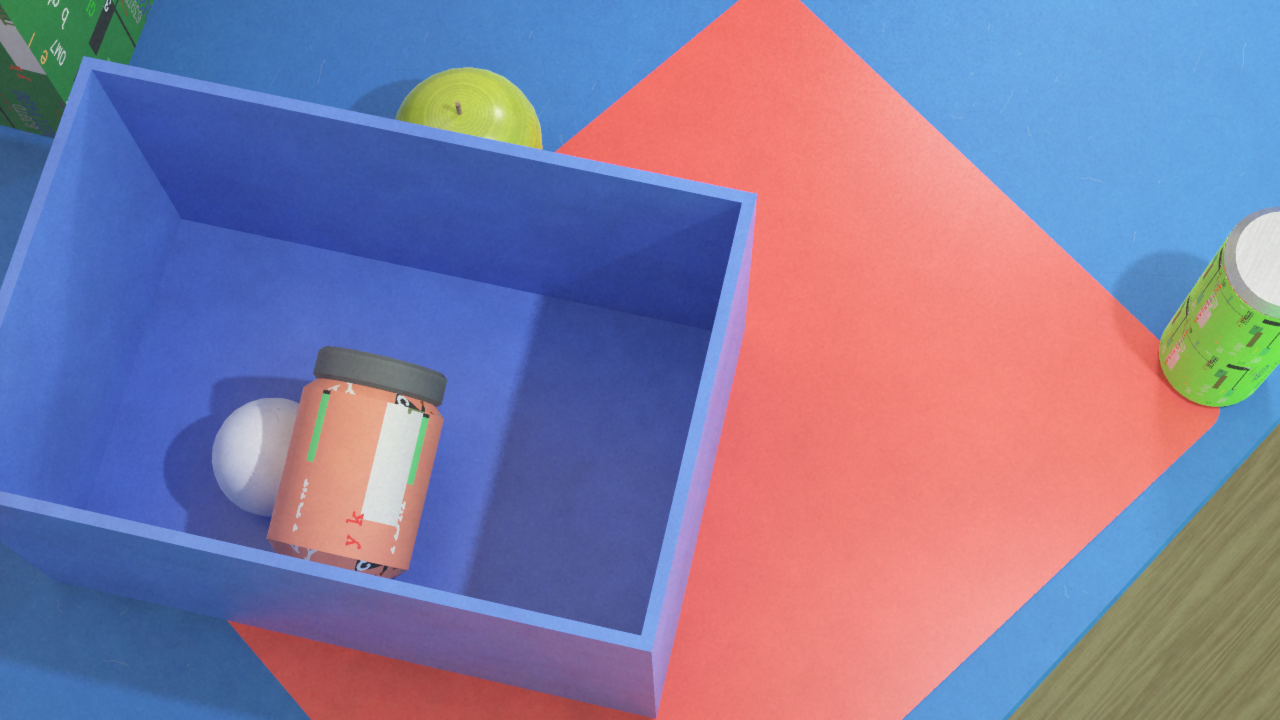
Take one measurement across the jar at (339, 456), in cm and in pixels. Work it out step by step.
Actual size ≈ 6.4 cm
Edges: (289, 445), (429, 478)
Apparent size = √((429 - 289)² + (478 - 445)²) = 144 px
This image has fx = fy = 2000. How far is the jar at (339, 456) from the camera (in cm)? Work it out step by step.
Depth = focal length × actual size / apparent size = 2000 × 6.4 / 144 = 88.9 cm
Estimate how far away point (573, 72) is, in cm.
105.7
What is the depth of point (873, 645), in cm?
95.5
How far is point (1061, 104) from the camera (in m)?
1.046
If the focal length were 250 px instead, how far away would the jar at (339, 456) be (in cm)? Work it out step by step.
Depth = focal length × actual size / apparent size = 250 × 6.4 / 144 = 11.1 cm
